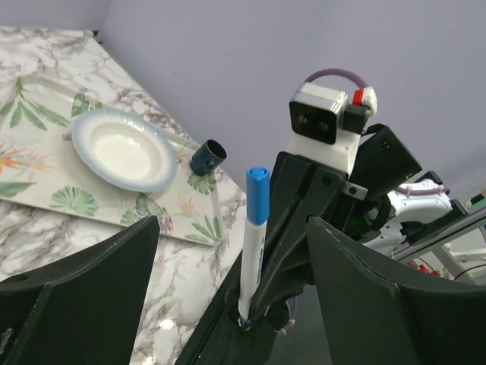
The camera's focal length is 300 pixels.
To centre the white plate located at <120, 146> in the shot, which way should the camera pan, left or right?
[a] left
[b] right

[a]

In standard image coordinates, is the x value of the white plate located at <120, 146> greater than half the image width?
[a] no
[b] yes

[a]

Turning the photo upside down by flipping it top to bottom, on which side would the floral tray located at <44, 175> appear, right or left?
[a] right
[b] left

[b]

